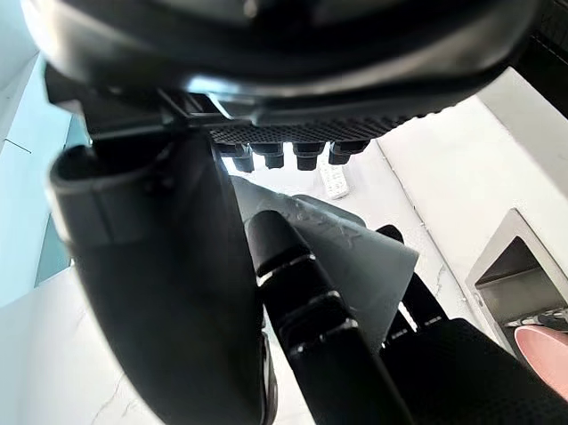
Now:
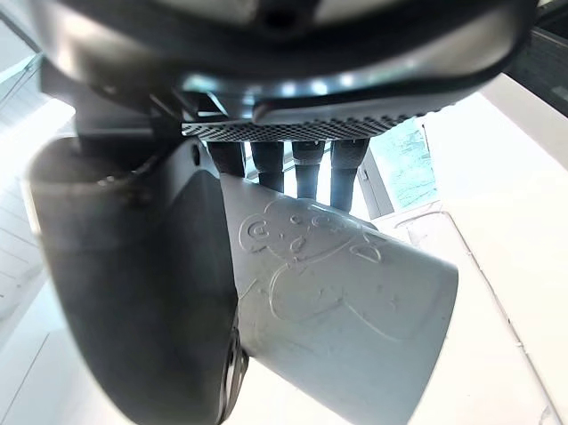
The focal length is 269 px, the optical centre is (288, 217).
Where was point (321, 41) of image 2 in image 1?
on the gripper
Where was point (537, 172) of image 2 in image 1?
hidden
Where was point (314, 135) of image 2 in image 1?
on the gripper
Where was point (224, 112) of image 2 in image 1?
on the gripper
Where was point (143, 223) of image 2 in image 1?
on the gripper
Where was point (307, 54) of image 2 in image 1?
on the gripper
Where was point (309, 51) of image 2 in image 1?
on the gripper
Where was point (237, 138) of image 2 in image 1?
on the gripper
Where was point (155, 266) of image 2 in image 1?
on the gripper
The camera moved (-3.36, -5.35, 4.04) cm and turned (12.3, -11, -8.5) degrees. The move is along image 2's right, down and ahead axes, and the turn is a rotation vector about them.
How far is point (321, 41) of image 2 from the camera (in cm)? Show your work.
Match in image 1: it moves with the camera, so can't triangulate
Depth ≈ 4.2 cm
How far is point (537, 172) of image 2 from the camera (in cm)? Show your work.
Match in image 1: hidden, so can't triangulate
Depth ≈ 31.6 cm
